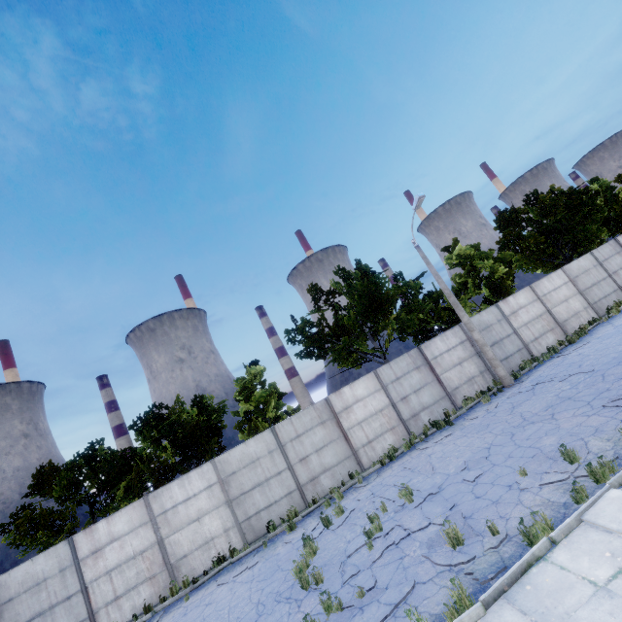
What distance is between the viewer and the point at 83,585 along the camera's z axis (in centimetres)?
1177

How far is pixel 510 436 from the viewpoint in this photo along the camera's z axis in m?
10.1

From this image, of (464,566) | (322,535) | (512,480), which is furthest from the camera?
(322,535)

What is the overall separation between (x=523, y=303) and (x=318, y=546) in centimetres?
1723

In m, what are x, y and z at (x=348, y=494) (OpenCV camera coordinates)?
(1.53, 7.47, 12.69)

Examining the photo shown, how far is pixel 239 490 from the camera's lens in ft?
44.1

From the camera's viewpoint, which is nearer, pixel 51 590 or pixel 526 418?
pixel 526 418

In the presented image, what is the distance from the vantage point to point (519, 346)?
57.8 ft

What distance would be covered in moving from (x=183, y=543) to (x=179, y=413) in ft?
22.7

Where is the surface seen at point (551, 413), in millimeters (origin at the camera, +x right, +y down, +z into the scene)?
(7891, 3364, 10203)

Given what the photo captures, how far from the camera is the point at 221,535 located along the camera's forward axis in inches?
508

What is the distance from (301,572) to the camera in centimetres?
788

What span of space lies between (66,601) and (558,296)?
2801 cm

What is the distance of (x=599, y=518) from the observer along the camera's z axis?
209 inches

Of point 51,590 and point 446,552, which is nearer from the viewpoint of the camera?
point 446,552

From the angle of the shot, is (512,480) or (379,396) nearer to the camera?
(512,480)

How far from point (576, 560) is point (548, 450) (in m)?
3.96

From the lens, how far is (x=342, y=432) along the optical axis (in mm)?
14766

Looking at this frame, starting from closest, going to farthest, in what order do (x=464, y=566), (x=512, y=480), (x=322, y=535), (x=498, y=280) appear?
(x=464, y=566) < (x=512, y=480) < (x=322, y=535) < (x=498, y=280)

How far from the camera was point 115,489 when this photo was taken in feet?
51.5

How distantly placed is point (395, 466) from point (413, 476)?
2050 mm

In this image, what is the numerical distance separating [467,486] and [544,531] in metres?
3.09

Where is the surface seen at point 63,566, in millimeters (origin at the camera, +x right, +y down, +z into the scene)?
(-9482, 9780, 11922)
